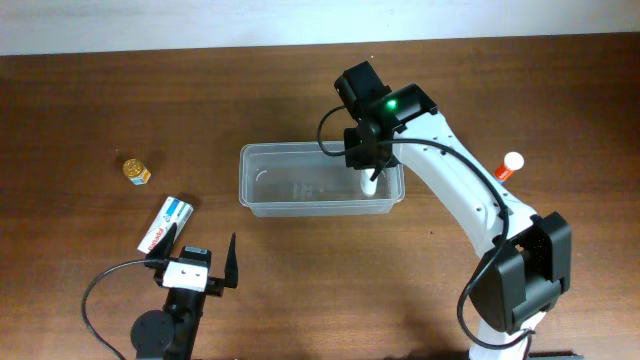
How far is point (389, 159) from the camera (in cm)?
74.0
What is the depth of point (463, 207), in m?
0.495
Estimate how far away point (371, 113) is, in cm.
58.2
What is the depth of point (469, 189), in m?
0.493
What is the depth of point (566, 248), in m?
0.467
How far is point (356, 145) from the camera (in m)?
0.743
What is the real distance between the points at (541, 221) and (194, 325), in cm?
49.7
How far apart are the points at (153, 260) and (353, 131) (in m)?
0.372
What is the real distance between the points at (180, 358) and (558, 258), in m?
0.510
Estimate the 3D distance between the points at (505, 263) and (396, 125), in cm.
20.0
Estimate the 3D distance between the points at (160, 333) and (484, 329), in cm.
42.3
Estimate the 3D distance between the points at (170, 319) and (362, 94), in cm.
39.5
